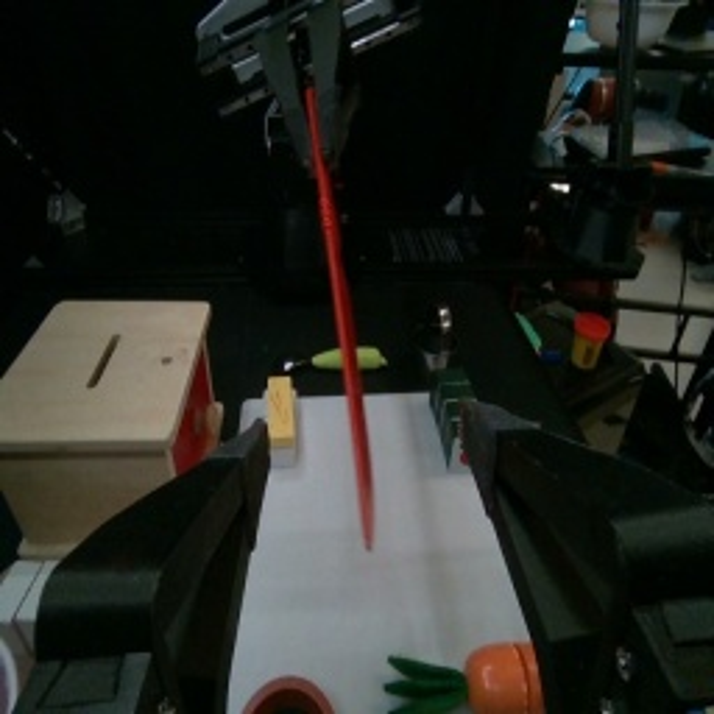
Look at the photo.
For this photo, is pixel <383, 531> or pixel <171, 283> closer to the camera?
Closer: pixel <383, 531>
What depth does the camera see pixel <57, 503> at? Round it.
It's about 34 cm away.
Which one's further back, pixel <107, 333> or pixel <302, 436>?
Pixel <302, 436>, it's more distant.
